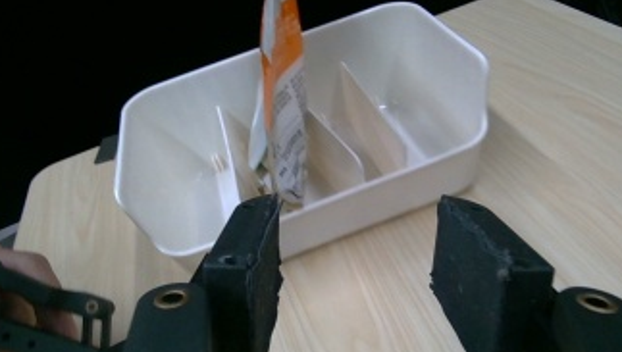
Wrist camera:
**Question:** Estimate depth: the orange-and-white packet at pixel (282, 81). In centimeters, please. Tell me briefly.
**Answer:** From the viewpoint of this photo, the orange-and-white packet at pixel (282, 81) is 26.6cm away.

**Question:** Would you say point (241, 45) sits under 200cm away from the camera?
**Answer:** yes

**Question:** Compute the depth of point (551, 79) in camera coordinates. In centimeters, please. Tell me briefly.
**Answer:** From the viewpoint of this photo, point (551, 79) is 36.6cm away.

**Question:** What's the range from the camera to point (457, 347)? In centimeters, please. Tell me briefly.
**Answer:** In camera coordinates, point (457, 347) has a depth of 22.2cm.

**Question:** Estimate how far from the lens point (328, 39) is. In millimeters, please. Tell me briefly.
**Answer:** In this image, the depth of point (328, 39) is roughly 338mm.

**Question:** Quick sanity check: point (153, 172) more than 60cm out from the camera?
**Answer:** no

